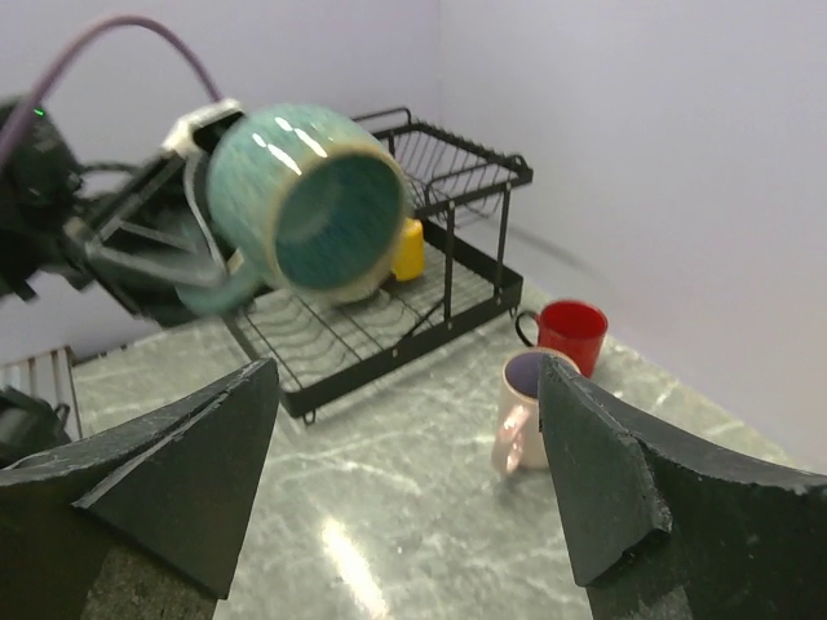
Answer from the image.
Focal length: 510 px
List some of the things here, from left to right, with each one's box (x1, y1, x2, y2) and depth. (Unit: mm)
black metal dish rack: [225, 107, 532, 424], 745 mm
pink mug: [491, 347, 579, 475], 546 mm
red mug: [514, 300, 609, 377], 715 mm

